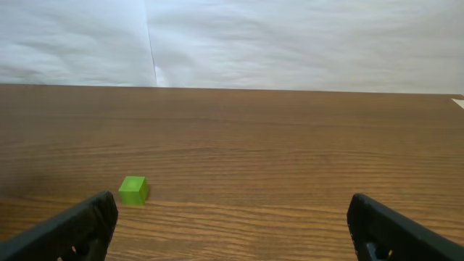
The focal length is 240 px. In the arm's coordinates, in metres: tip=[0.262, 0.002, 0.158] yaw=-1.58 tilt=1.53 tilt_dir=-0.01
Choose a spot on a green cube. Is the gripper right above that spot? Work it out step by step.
Green cube: pixel (133, 190)
Spot straight below the gripper: below the picture
Offset right in the picture ≈ -0.123 m
Offset up in the picture ≈ 0.146 m
Picture right, in the arm's axes = (cos(yaw), sin(yaw)) = (cos(-1.58), sin(-1.58)) = (-0.009, -1.000)
Picture up, in the arm's axes = (-sin(yaw), cos(yaw)) = (1.000, -0.009)
Move = offset right × picture right + offset up × picture up = -0.123 × (-0.009, -1.000) + 0.146 × (1.000, -0.009) = (0.147, 0.122) m
New position = tip + move = (0.262, 0.002) + (0.147, 0.122) = (0.409, 0.124) m
Distance to move = √(0.147² + 0.122²) = 0.191 m
Lined up (within 0.02 m)? 0.191 ≥ 0.02, so no
